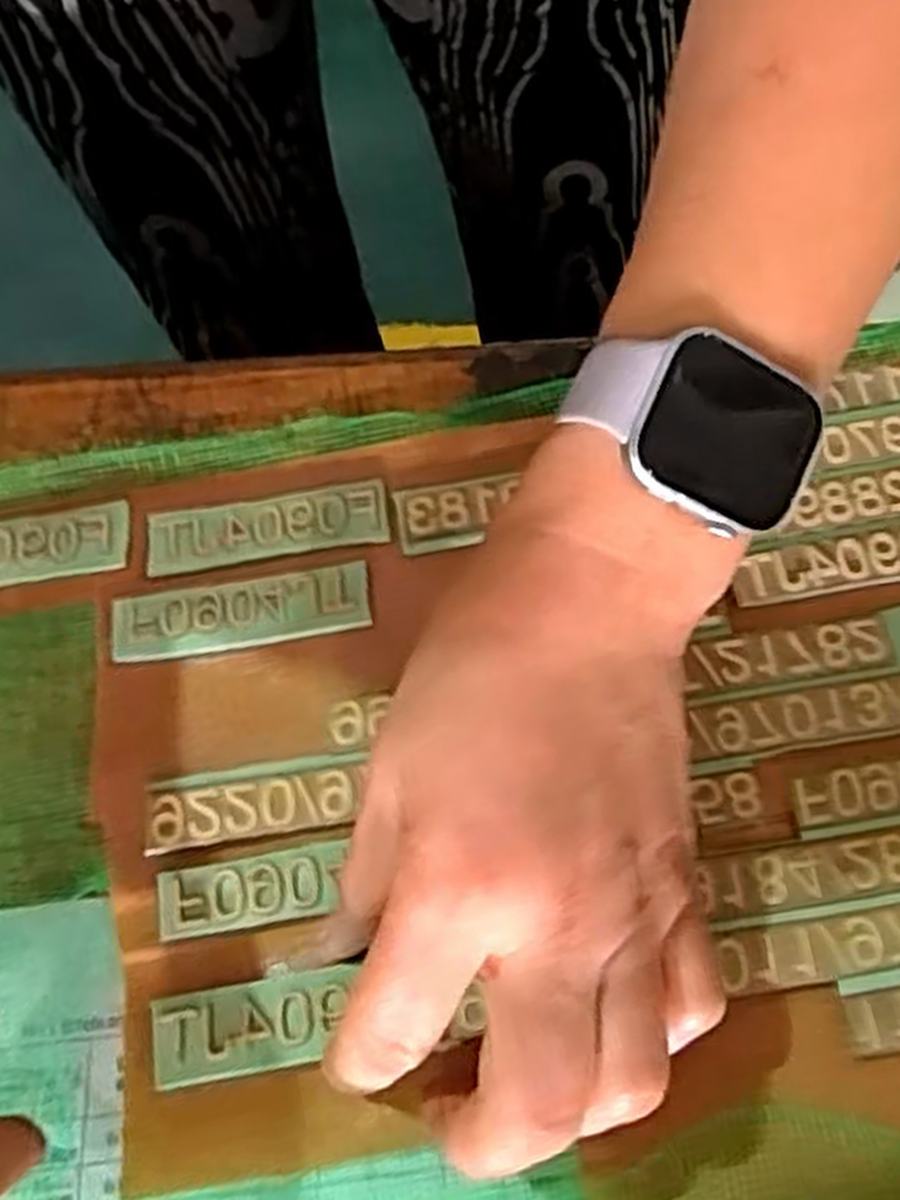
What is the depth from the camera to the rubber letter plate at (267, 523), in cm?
31.8
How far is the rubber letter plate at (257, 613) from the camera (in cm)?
30.7
